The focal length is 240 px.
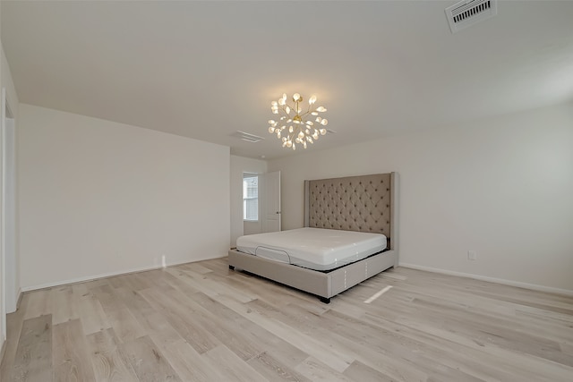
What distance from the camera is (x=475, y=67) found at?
2.16m

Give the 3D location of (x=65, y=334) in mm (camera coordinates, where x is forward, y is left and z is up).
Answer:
(2092, 1921, -1247)

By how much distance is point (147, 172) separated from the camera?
157 inches

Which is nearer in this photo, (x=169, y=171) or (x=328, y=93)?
(x=328, y=93)

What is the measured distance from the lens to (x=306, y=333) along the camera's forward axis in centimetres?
209

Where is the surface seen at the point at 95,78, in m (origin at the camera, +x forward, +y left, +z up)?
(2.36, 1.88, 1.11)

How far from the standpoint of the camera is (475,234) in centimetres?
348

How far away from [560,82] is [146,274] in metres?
5.65

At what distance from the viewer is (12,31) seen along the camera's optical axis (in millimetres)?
1727

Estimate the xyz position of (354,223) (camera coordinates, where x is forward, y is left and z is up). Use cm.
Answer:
(462, -130, -62)

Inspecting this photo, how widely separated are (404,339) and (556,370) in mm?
919

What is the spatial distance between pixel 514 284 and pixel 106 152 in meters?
6.02

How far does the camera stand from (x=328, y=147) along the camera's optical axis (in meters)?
5.13

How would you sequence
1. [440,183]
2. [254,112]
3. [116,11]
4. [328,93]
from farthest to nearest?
[440,183] > [254,112] > [328,93] > [116,11]

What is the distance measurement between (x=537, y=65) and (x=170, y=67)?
10.7ft

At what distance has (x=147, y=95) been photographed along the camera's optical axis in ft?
8.93

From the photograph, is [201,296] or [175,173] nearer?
[201,296]

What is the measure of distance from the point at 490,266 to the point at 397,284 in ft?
4.50

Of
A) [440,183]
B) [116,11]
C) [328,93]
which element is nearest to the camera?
[116,11]

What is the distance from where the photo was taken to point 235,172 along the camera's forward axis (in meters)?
6.04

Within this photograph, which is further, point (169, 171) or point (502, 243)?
point (169, 171)

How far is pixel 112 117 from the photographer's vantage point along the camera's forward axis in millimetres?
3490

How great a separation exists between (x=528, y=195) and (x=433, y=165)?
1171 mm
